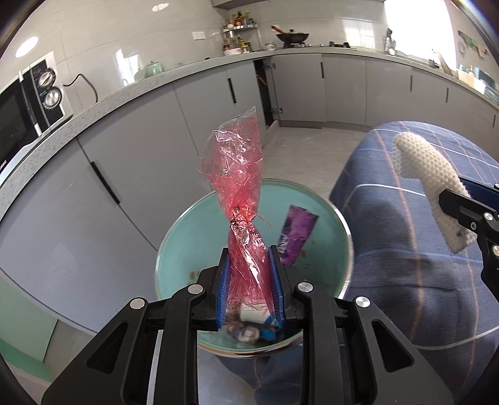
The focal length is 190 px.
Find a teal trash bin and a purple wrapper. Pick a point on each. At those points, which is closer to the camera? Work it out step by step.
Teal trash bin: pixel (193, 245), depth: about 27.8 cm
Purple wrapper: pixel (300, 221), depth: about 25.0 cm
Comparison: 25.0 < 27.8
Answer: purple wrapper
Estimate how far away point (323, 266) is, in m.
0.229
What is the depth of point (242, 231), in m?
0.115
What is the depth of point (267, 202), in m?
0.291
